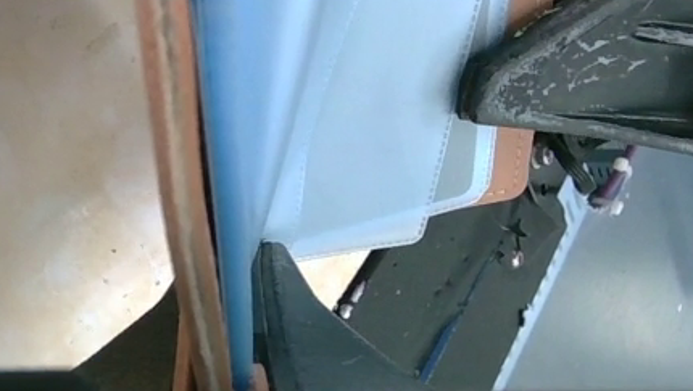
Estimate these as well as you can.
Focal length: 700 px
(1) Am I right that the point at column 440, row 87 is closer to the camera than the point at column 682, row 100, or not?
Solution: Yes.
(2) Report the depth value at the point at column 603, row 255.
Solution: 46.9 cm.
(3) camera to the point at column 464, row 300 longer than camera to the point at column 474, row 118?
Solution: Yes.
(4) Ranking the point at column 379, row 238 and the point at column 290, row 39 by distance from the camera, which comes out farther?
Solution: The point at column 379, row 238.
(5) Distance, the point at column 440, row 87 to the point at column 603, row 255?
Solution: 35.8 cm.
